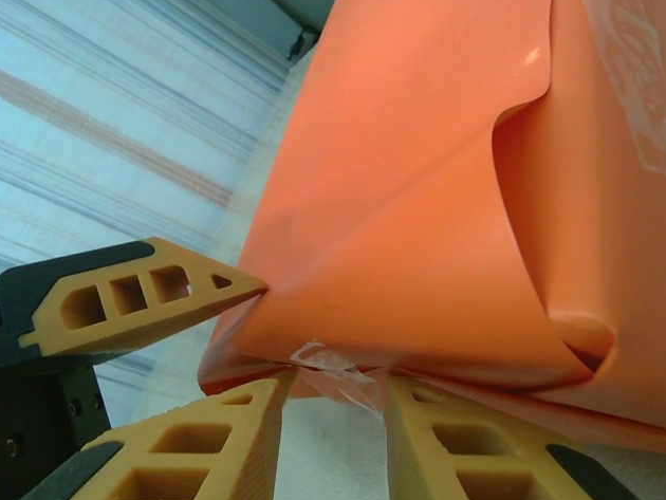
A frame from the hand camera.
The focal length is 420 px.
> Compare point (52, 171) with point (647, 431): which one is closer to the camera?
Point (647, 431).
> How far does the camera sit from point (180, 116) in cm?
66.2 centimetres.
> What's the camera depth reading for point (58, 25) in cm?
58.6 centimetres.
> What's the distance from my viewpoint to point (211, 445) in cm?
7.4 centimetres.
> Give me the depth of point (591, 21). Measure in cm.
6.7 centimetres.
> Say the depth of point (590, 438). Measure in cm.
8.6 centimetres.
> How far is point (647, 431) away from point (211, 445) in cm?
7.4 centimetres.
